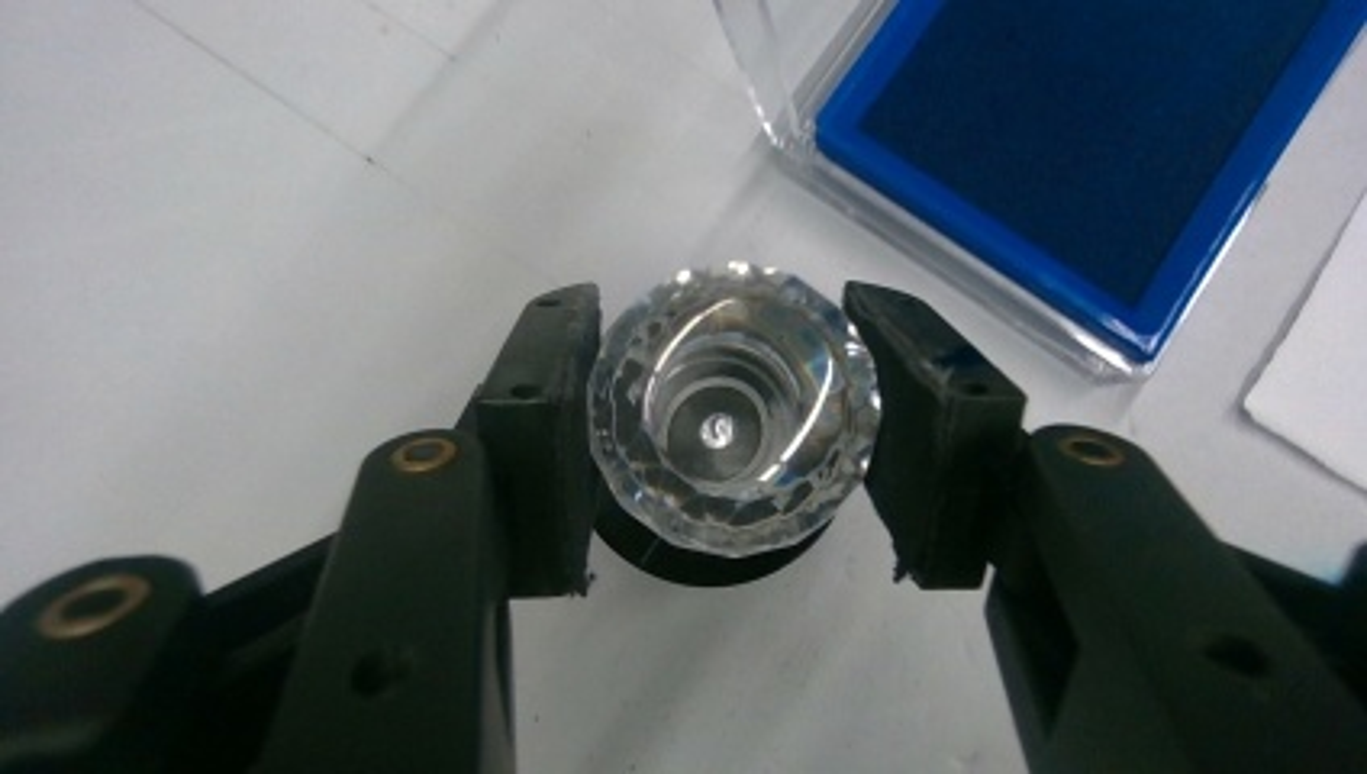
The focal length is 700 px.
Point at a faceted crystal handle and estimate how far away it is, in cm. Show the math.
Position in the image: (733, 391)
Opposite edges: (735, 266), (735, 556)
Apparent size = 556 - 266 = 290 px
Physical size ~ 3.6 cm
Distance from the camera = focal length * physical size / apparent size = 700 * 3.6 / 290 = 8.7 cm
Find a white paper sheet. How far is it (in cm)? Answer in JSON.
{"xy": [1304, 404], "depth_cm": 15.0}
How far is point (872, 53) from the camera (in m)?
0.142
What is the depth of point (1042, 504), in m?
0.072
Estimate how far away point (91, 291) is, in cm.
15.0
